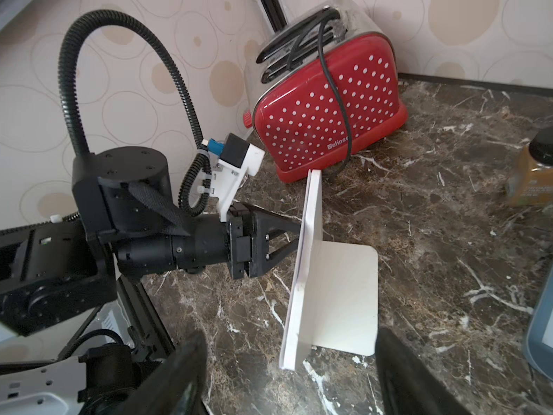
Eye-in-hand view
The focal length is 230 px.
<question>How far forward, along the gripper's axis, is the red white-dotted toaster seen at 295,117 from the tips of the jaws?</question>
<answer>Approximately 0.342 metres.</answer>
